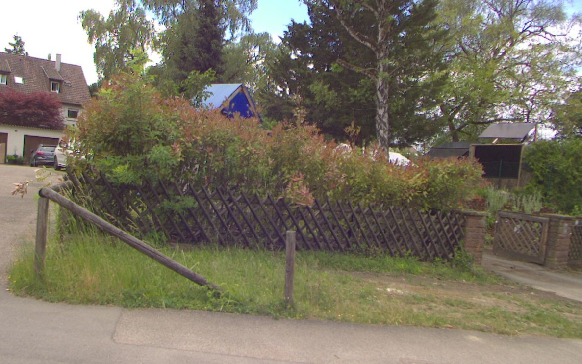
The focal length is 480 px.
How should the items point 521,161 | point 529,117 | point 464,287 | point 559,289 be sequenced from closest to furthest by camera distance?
point 464,287
point 559,289
point 521,161
point 529,117

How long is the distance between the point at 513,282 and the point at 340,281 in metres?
4.37

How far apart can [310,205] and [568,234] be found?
7.72 meters

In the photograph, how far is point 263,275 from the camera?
20.6ft

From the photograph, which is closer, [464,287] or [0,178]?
[464,287]

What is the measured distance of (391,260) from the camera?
8986 mm

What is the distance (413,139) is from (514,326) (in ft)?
49.2

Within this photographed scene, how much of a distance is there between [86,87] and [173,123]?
4969 cm

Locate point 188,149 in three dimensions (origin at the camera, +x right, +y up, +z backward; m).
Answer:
(-1.59, 0.47, -7.35)

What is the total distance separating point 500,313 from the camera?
6.64 m

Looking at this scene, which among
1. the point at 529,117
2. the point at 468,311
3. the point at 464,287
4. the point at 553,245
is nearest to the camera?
the point at 468,311

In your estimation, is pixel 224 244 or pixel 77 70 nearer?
pixel 224 244

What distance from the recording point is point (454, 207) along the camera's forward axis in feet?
33.1

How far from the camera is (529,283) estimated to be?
9775mm

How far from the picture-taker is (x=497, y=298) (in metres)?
7.96

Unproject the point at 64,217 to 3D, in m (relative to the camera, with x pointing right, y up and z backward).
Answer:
(-2.86, -0.43, -5.85)

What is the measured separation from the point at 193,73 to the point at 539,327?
21.3ft

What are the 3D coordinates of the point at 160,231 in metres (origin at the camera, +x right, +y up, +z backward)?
(-2.04, -0.74, -7.37)

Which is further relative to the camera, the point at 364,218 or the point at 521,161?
the point at 521,161

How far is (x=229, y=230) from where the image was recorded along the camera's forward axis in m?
7.58

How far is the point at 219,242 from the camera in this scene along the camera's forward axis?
7.50m

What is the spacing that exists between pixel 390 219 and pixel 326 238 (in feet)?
5.69

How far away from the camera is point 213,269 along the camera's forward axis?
630cm
